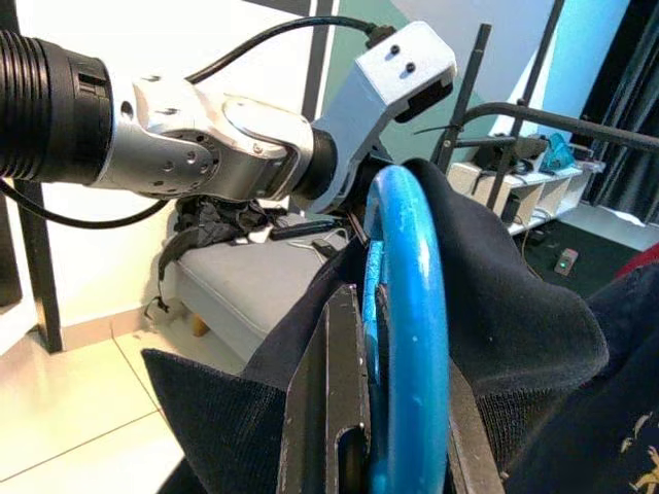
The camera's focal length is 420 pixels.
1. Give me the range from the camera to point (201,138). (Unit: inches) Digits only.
8.0
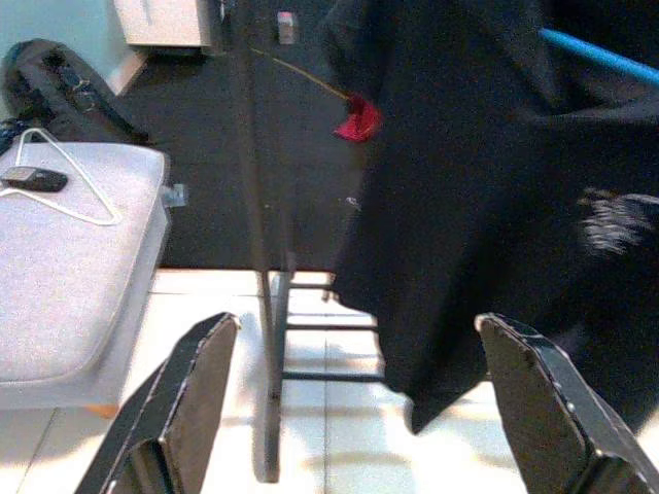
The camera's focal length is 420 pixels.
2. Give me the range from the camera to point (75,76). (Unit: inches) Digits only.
49.6
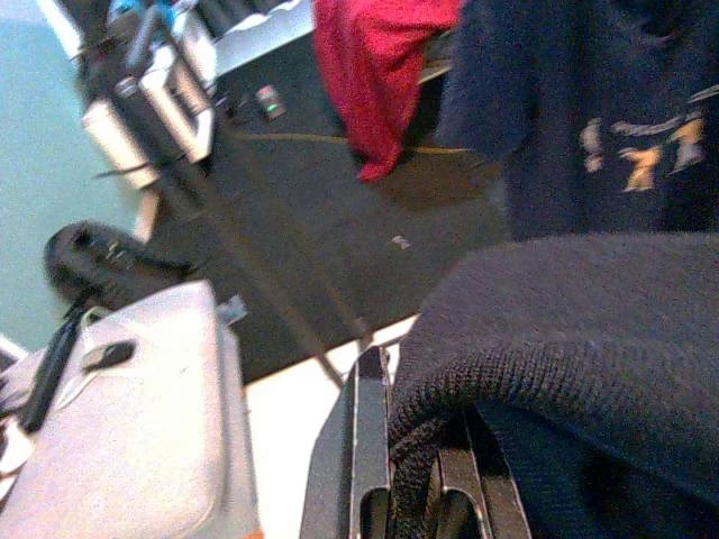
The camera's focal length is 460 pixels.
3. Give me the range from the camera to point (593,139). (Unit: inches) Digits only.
19.3
